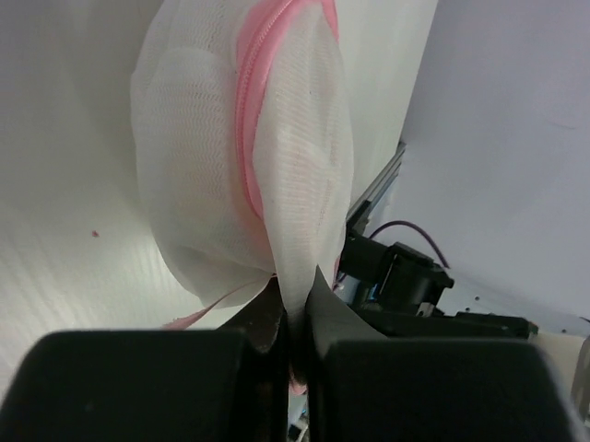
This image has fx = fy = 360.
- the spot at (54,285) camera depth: 14.0 cm.
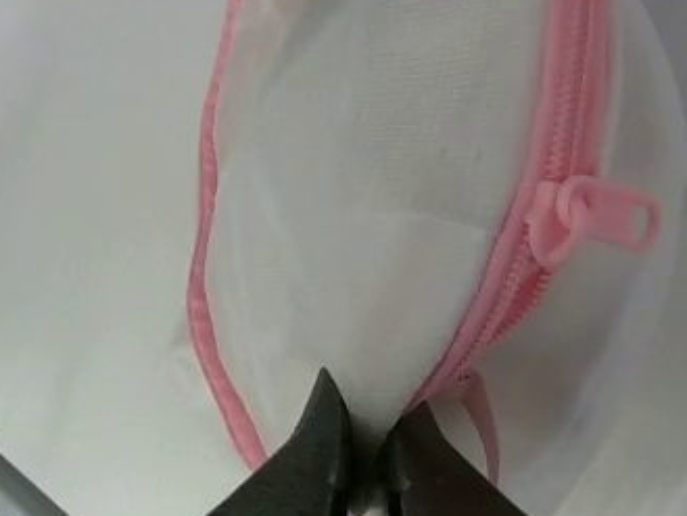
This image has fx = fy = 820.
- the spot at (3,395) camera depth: 32.3 cm.
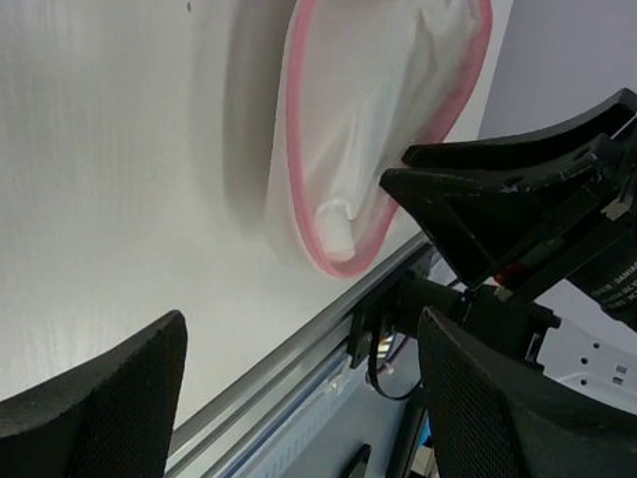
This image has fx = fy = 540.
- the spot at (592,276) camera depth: 25.9 cm.
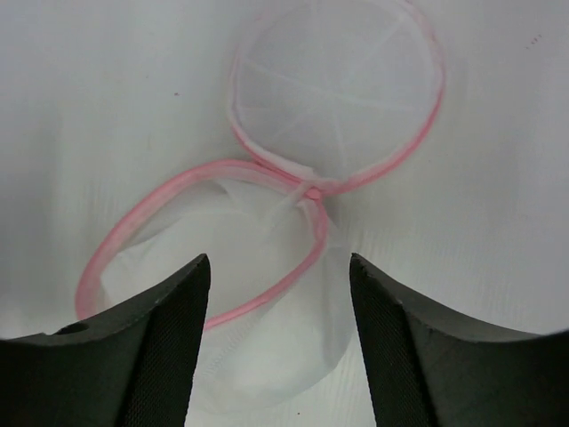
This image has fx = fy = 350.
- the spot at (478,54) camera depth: 26.3 cm.
